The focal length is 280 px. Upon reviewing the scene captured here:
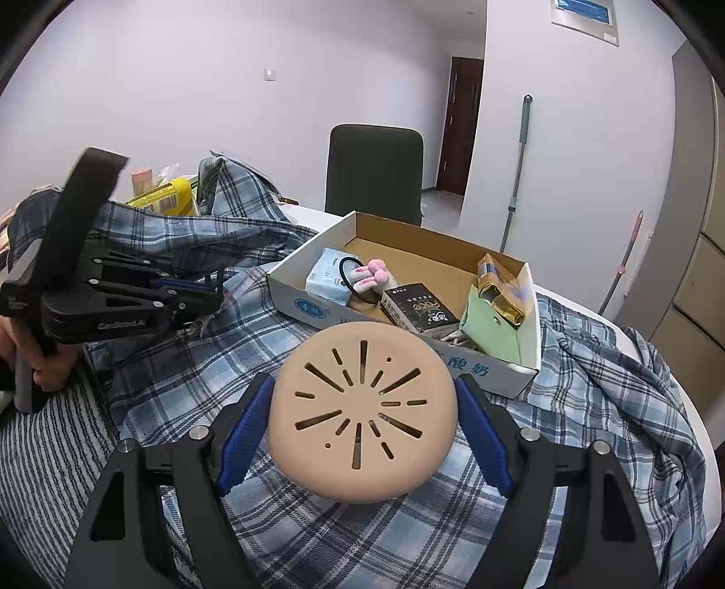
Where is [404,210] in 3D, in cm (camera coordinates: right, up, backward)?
(17.5, 37.7, -108.0)

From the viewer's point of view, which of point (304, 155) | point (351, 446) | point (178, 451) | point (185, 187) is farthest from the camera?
point (304, 155)

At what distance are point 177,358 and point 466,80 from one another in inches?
171.38

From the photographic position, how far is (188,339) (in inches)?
8.50

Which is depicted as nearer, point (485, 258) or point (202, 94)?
point (485, 258)

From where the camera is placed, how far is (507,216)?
1139mm

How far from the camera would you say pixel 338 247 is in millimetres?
351

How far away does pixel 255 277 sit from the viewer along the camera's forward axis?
10.70 inches

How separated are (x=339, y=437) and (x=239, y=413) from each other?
0.121 feet

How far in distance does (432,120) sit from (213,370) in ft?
12.899

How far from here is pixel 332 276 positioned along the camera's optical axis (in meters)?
0.262

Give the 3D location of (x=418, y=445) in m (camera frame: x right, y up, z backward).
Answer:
(0.021, -0.052, -0.090)

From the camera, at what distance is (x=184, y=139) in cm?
111.7

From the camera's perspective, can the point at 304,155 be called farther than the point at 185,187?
Yes

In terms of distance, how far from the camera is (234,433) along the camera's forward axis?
0.247 ft

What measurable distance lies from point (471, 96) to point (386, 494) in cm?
428.9

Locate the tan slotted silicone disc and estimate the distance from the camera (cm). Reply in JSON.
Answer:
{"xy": [363, 412], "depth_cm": 10.1}

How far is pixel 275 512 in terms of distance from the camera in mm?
119
